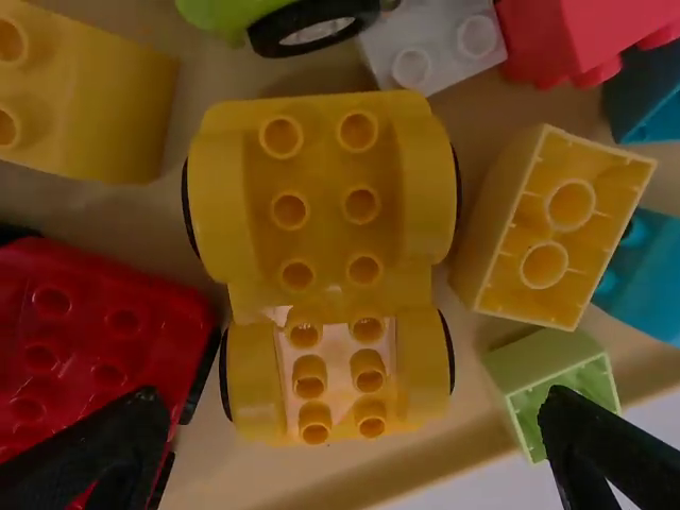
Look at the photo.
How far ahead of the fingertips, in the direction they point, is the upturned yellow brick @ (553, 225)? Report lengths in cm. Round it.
3 centimetres more.

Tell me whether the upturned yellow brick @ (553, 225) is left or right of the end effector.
Hmm, right.

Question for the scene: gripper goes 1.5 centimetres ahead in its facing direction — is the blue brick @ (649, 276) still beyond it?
Yes

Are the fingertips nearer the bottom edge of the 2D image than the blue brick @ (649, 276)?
Yes.

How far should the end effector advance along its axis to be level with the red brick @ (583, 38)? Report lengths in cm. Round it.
Around 2 centimetres to go.

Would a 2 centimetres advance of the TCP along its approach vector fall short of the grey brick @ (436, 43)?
Yes

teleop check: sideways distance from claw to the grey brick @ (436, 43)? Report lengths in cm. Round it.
From here, 2 centimetres right.

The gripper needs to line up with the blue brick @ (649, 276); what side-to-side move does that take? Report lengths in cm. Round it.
That's 8 centimetres right.

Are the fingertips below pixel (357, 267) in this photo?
Yes.

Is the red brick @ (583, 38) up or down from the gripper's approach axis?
You'd move up.

